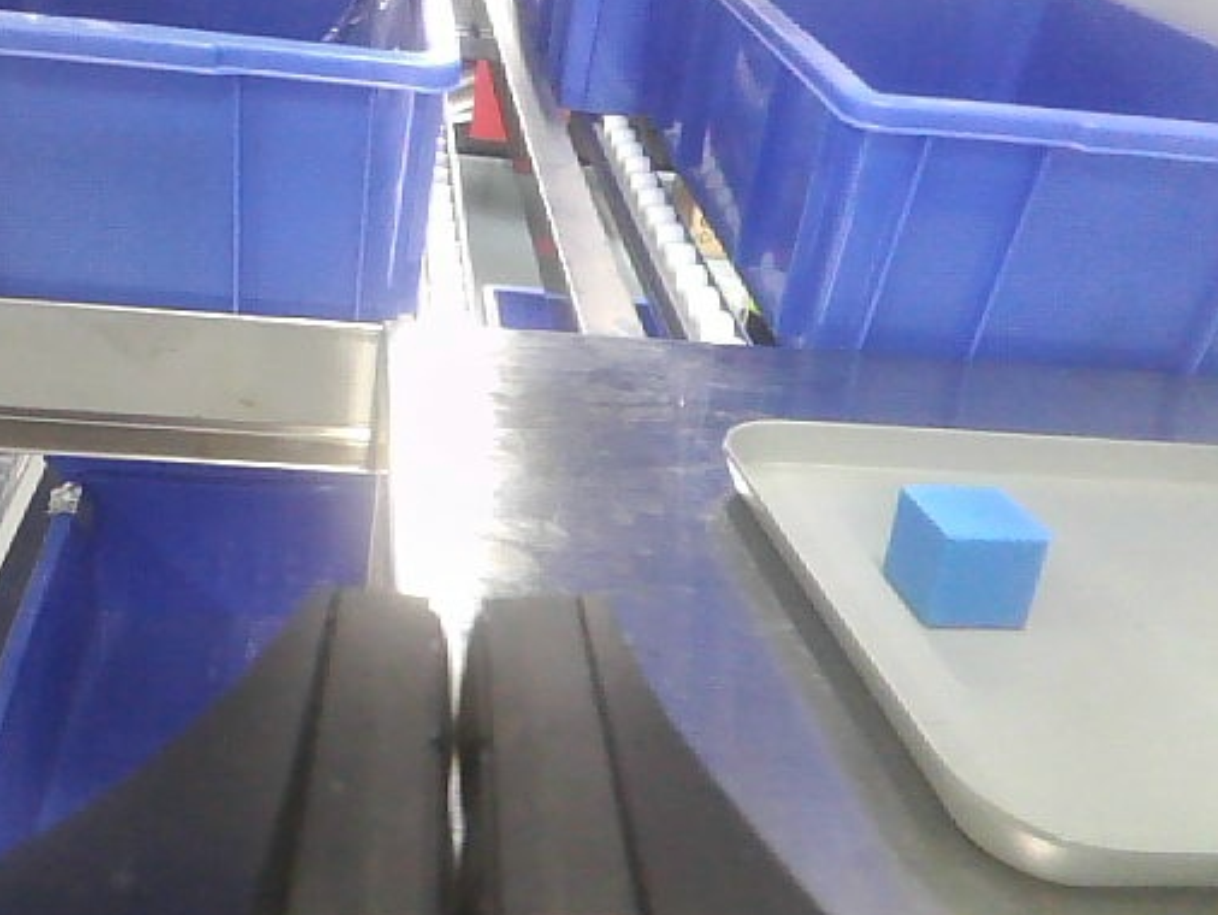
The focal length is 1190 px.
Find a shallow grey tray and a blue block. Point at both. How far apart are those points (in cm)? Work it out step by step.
Shallow grey tray: pixel (1067, 735), depth ~ 34.9 cm
Blue block: pixel (966, 547), depth ~ 38.1 cm
Gap across the image ~ 5.2 cm
Depth gap = 38.1 - 34.9 = 3.2 cm
Straight-line distance = sqrt(gap across the image**2 + depth gap**2) = sqrt(5.2**2 + 3.2**2) = 6.1 cm
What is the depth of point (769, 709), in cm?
35.5
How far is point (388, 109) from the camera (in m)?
0.576
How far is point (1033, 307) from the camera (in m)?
0.649
